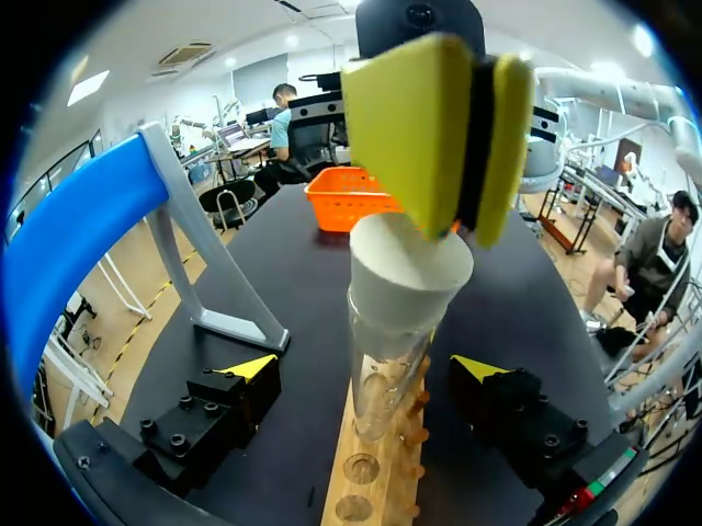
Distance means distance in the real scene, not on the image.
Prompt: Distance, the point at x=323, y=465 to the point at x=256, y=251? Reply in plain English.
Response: Going straight from the point at x=323, y=465 to the point at x=256, y=251 covers 37.1 centimetres.

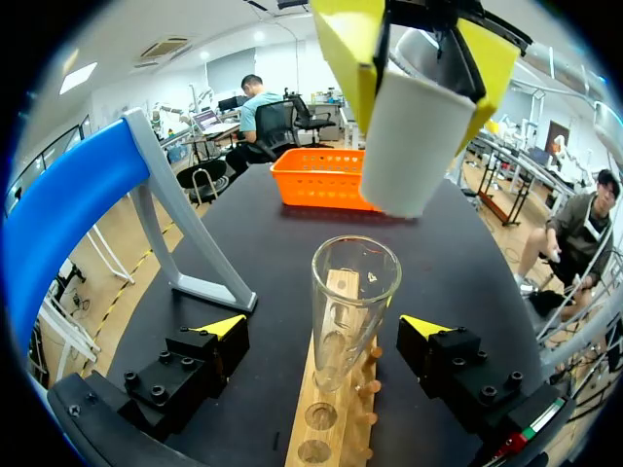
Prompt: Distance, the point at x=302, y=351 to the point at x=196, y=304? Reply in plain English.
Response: Going straight from the point at x=302, y=351 to the point at x=196, y=304 covers 17.7 centimetres.

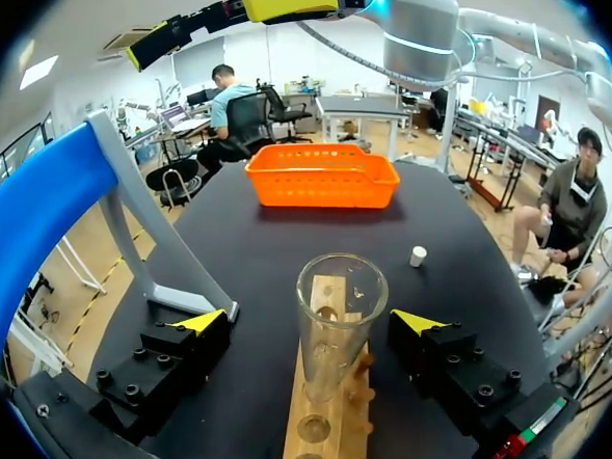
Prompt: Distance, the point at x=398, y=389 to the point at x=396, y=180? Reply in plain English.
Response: Going straight from the point at x=398, y=389 to the point at x=396, y=180 covers 35.0 centimetres.

